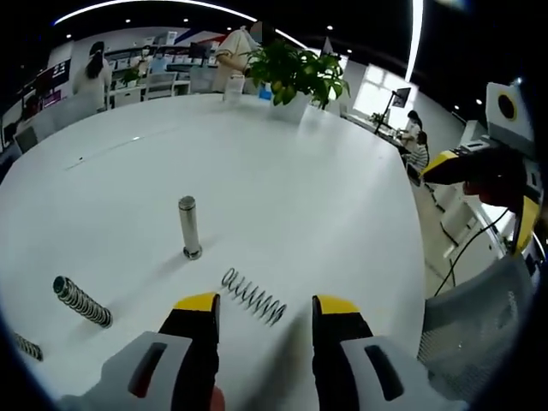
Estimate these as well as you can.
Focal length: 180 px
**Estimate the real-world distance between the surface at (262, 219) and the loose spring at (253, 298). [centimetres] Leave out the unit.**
9.0

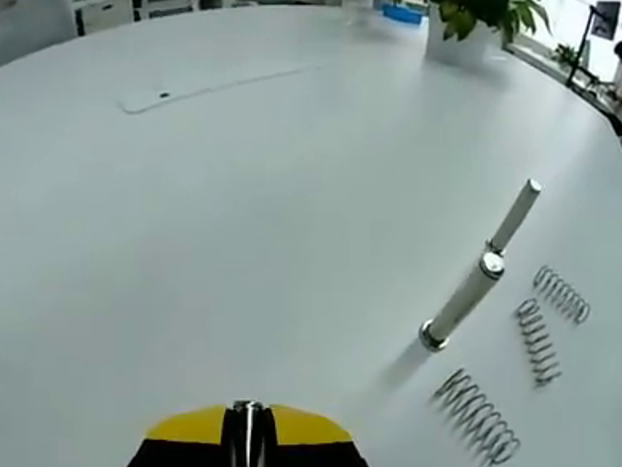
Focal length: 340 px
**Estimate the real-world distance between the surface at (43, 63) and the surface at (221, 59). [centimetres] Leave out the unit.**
40.5

